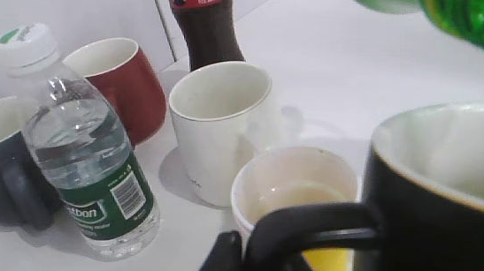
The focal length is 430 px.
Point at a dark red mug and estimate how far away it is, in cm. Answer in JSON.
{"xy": [116, 84], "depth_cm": 41.5}
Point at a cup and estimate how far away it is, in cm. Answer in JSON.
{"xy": [448, 243], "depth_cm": 7.7}
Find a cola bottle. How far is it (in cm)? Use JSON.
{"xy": [204, 4], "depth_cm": 41.1}
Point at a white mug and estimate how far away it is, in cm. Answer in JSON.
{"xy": [222, 132], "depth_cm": 31.3}
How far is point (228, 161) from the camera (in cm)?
32.8
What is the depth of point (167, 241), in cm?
33.9
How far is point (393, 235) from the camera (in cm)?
8.6
